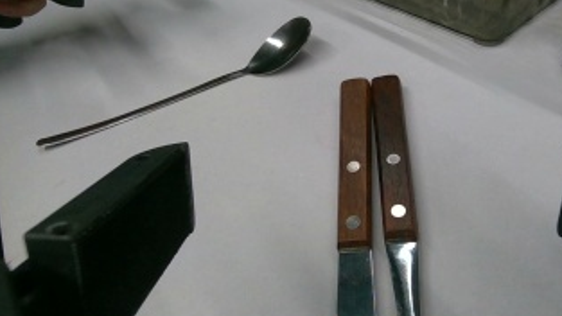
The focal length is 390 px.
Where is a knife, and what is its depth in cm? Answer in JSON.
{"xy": [356, 309], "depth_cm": 13.4}
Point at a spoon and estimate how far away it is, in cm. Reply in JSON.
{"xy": [275, 52], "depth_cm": 24.5}
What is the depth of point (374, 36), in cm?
26.0
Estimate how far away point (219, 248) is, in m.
0.167
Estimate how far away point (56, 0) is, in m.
0.238
